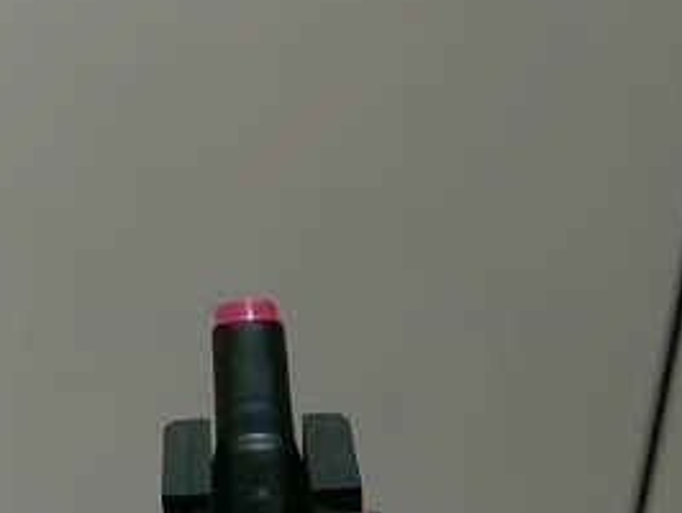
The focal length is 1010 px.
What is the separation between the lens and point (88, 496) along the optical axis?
1.262 feet

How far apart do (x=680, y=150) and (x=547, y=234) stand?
0.047 m

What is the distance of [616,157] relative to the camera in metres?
0.316

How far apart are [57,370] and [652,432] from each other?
0.677 ft

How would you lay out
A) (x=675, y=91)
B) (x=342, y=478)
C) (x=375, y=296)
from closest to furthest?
1. (x=342, y=478)
2. (x=675, y=91)
3. (x=375, y=296)

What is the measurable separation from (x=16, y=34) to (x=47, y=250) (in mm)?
79

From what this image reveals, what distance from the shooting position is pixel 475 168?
32.5cm

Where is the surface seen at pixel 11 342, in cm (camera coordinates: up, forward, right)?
(-3.2, 37.4, -12.4)

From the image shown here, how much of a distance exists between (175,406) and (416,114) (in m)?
0.137

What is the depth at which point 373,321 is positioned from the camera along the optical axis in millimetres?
345

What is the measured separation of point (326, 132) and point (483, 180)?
5.2cm

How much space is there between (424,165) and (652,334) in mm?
88

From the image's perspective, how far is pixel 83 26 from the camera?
0.336 metres

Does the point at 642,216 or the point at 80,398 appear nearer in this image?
the point at 642,216

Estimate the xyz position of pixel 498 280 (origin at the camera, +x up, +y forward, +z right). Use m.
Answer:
(-0.007, 0.333, 0.050)

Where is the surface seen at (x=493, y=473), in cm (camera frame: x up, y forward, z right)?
(-7.1, 35.2, 5.0)

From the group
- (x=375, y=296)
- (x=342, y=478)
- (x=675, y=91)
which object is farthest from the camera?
(x=375, y=296)

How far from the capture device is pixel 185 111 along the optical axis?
0.337m

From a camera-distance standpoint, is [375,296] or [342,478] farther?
[375,296]

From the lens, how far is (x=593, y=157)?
0.317 metres

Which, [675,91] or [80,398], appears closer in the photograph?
[675,91]

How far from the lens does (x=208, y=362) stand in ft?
1.184

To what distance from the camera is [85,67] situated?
13.37 inches
